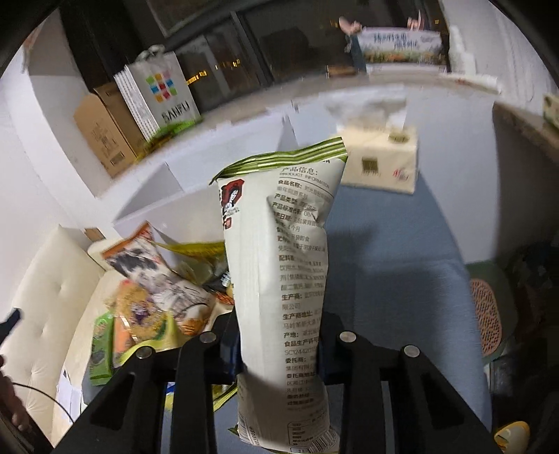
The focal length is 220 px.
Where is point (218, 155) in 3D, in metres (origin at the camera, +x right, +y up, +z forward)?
(-0.112, 0.169, 0.390)

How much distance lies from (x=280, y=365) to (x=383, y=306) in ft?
0.499

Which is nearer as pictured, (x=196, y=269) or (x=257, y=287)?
(x=257, y=287)

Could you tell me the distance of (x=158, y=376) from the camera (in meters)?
0.060

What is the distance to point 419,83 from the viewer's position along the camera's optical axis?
274 mm

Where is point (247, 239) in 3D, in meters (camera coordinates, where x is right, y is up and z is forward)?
(-0.011, 0.001, 0.084)

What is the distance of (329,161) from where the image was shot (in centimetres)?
9.7

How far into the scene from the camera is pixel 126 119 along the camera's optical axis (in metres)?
0.610

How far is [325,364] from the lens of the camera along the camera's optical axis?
0.068 meters

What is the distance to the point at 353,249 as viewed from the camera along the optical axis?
24.0 cm

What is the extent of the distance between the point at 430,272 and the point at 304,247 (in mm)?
183

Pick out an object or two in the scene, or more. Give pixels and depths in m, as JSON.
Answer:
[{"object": "white box", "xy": [168, 189], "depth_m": 0.414}, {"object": "tissue pack", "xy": [381, 164], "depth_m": 0.256}, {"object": "tall white snack bag", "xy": [280, 279], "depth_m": 0.076}]

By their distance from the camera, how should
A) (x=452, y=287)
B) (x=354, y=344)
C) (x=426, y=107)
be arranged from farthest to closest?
(x=426, y=107) → (x=452, y=287) → (x=354, y=344)

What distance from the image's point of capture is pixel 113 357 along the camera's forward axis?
0.226m

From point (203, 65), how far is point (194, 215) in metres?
0.968

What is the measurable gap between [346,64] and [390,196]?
2.497 feet

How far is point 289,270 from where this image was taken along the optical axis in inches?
3.06

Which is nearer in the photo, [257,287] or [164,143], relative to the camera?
[257,287]
